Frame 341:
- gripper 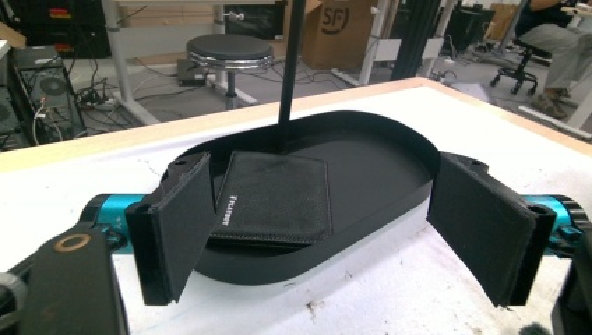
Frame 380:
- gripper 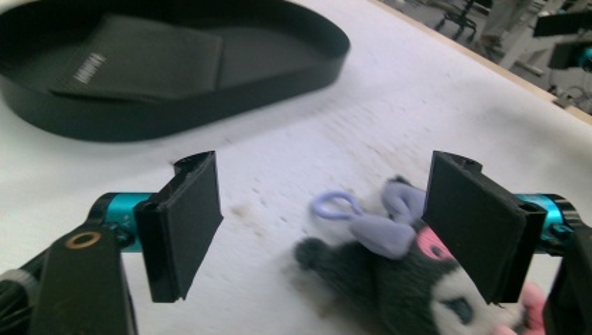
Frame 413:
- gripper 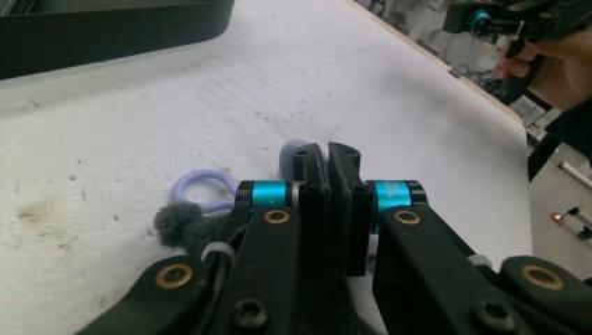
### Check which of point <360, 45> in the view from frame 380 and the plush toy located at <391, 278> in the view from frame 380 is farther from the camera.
point <360, 45> in the view from frame 380

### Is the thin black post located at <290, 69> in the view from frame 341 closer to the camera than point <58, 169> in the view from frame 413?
no

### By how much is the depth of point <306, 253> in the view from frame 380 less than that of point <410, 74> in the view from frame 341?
121.0 centimetres

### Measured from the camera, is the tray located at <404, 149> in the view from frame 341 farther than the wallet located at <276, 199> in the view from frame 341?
yes

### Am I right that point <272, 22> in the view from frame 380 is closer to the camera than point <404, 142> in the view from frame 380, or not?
no

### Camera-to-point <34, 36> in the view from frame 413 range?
13.8 centimetres

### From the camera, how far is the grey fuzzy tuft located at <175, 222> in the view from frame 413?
12.6 centimetres

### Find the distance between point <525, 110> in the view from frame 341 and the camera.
228.8 centimetres

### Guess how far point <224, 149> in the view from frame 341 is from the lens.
30.7 centimetres

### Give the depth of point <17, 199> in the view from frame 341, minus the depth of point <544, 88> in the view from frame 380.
-204.9 centimetres

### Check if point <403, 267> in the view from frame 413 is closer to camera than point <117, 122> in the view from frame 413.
yes

